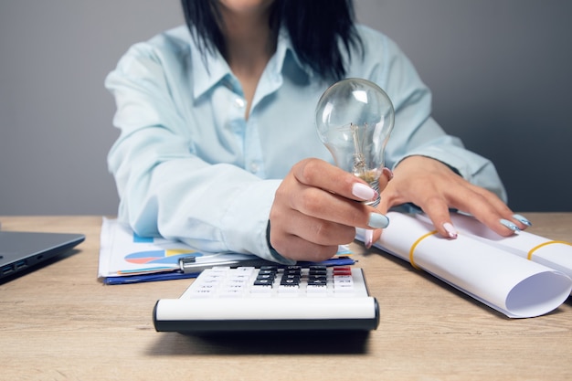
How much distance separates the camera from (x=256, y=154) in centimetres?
103

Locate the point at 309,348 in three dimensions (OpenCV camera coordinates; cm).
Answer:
(2, 11, 38)

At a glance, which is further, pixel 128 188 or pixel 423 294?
pixel 128 188

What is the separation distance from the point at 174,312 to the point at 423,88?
2.73ft

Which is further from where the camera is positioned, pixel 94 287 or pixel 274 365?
pixel 94 287

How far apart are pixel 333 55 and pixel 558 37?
2.33 ft

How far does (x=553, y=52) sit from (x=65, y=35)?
130cm

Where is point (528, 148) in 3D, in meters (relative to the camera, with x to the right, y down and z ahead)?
(0.63, -0.11, 1.46)

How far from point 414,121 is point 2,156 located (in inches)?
48.0

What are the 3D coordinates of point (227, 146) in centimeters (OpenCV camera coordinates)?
(-11, -8, 104)

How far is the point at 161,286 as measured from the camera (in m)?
0.55

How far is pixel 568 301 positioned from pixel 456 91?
1.09m

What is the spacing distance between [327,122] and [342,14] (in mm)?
659

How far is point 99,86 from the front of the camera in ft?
5.17

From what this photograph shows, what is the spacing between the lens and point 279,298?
40cm

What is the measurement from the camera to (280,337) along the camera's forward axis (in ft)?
1.31

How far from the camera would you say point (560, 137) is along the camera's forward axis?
1.45 metres

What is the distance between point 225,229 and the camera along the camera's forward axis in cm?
61

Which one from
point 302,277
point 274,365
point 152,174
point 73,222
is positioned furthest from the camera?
point 73,222

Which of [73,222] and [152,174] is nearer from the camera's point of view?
[152,174]

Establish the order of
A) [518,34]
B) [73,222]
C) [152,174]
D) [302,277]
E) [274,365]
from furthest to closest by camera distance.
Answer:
[518,34] → [73,222] → [152,174] → [302,277] → [274,365]

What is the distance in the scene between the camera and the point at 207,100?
1035 millimetres

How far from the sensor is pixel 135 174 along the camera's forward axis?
0.79 m
